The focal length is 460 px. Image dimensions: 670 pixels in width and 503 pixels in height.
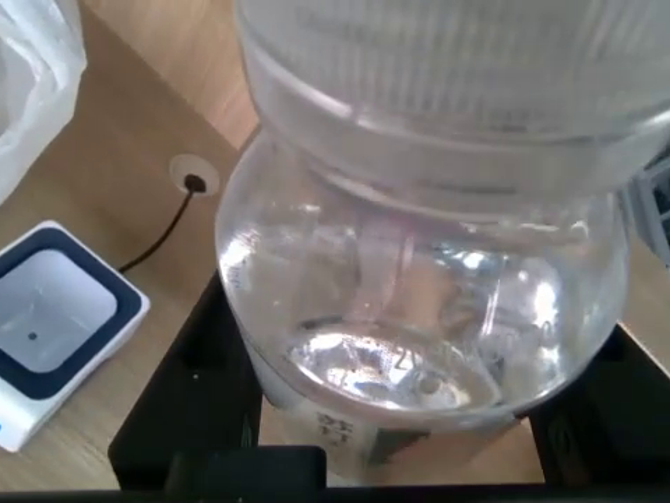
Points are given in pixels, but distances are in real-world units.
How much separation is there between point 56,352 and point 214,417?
0.852ft

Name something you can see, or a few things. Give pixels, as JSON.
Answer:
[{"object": "clear bottle", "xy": [426, 280]}]

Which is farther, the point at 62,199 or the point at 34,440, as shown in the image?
the point at 62,199

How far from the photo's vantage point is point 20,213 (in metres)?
0.37

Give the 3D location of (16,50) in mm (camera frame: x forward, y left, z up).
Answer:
(359, 252, 158)

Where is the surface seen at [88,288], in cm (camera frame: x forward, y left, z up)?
(30.5, 16.4, -2.5)

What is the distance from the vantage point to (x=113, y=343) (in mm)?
298

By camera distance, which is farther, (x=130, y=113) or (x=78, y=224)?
(x=130, y=113)

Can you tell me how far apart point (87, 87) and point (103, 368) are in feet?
0.96

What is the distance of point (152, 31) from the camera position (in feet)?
1.62

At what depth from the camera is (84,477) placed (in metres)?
0.31

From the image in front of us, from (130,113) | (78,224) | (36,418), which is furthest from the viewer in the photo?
(130,113)

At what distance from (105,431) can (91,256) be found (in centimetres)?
12.6

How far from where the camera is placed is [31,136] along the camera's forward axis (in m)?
0.29

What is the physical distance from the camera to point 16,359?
26.7 centimetres

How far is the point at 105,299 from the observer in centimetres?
30.7

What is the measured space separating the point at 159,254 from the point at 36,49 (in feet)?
0.60

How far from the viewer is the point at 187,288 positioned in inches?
16.42
